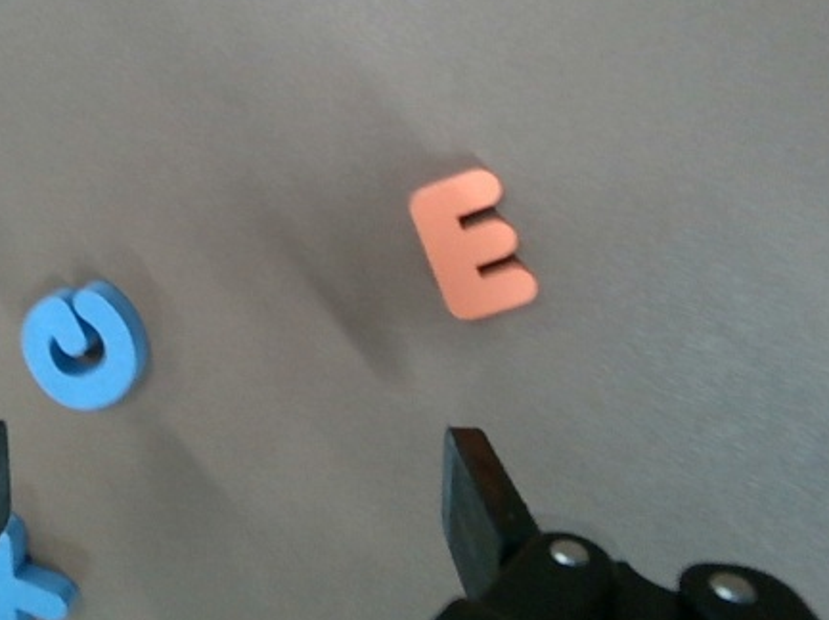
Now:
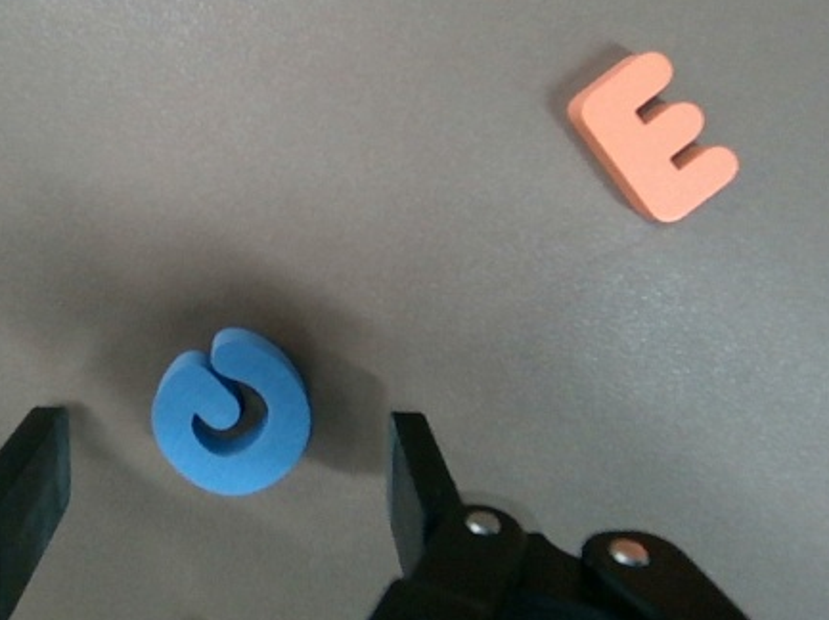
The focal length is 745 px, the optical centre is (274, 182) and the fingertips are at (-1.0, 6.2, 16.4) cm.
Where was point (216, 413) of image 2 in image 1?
[69, 342]
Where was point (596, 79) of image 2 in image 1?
[431, 182]
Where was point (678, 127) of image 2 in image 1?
[492, 242]
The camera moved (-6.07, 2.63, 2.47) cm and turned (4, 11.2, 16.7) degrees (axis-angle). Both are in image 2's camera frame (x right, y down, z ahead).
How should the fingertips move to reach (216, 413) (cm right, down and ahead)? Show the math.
In image 1: (69, 342)
Lens distortion: small
Corrected for the turn = (69, 342) rotated by (-4, -11.2, -16.7) degrees = (-33, 490)
Disparity in x = -33 - 216 = -249 px
Pixels from centre = -33 - 274 = -307 px
Depth = (focal length · move right - pixels from centre · move ahead) / disparity = (745 · (-6.07) - (-307) · 2.47) / (-249) = (-4522.15 - (-758.29)) / (-249) = -3763.86 / (-249) = 15.1 cm
Right of the camera = (x - centre x) · depth / focal length = (216 - 274) · 15.1 / 745 = -1.2 cm
Down from the camera = (y - centre y) · depth / focal length = (413 - 182) · 15.1 / 745 = 4.7 cm
From the fingertips = (right, down, depth) - fingertips = (-1.2, 4.7, 15.1) - (-1.0, 6.2, 16.4) = (-0.2, -1.5, -1.3) cm
Between the fingers? maybe
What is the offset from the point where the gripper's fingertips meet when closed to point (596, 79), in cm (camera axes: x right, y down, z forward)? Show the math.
In image 1: (431, 182)
Lens distortion: small
Corrected for the turn = (431, 182) rotated by (-4, -11.2, -16.7) degrees = (286, 210)
Disparity in x = 286 - 596 = -310 px
Pixels from centre = 286 - 274 = 12 px
Depth = (focal length · move right - pixels from centre · move ahead) / disparity = (745 · (-6.07) - 12 · 2.47) / (-310) = (-4522.15 - 29.64) / (-310) = -4551.79 / (-310) = 14.7 cm
Right of the camera = (x - centre x) · depth / focal length = (596 - 274) · 14.7 / 745 = 6.4 cm
Down from the camera = (y - centre y) · depth / focal length = (79 - 182) · 14.7 / 745 = -2.0 cm
From the fingertips = (right, down, depth) - fingertips = (6.4, -2.0, 14.7) - (-1.0, 6.2, 16.4) = (7.4, -8.2, -1.7) cm
Between the fingers? no
